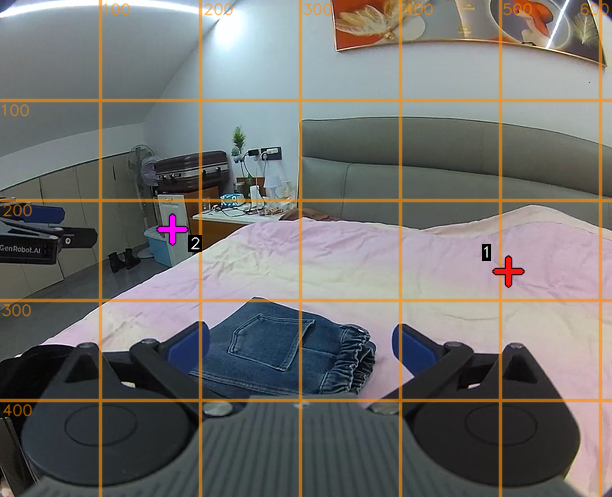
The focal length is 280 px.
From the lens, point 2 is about 201.2cm away.
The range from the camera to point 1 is 71.1cm.
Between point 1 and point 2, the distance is 209.5cm.
